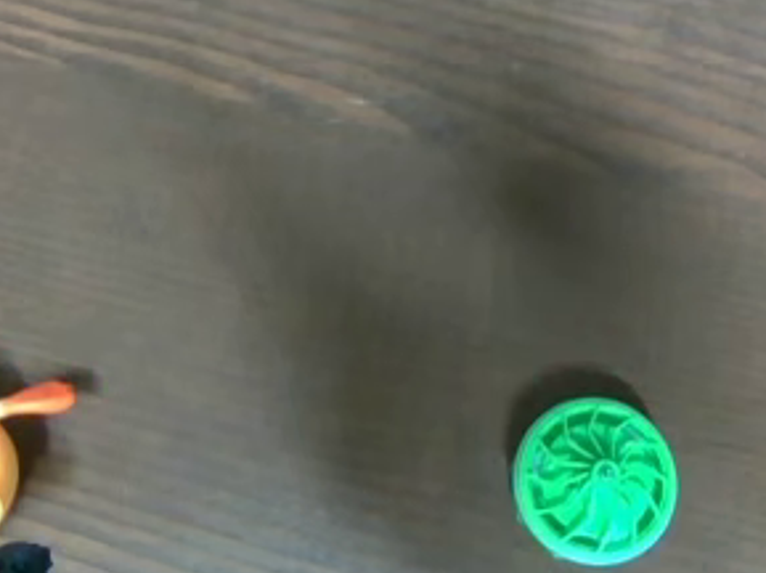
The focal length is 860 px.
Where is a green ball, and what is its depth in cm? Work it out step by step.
Location: (597, 478)
Edge pixels: (595, 399), (595, 566)
Size in the image = 566 - 399 = 167 px
Physical size ≈ 5.1 cm
Depth = focal length × physical size / size in the image = 860 × 5.1 / 167 = 26.3 cm
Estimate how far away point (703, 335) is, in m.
0.314
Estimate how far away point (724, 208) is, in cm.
33.1
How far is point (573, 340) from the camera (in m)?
0.311
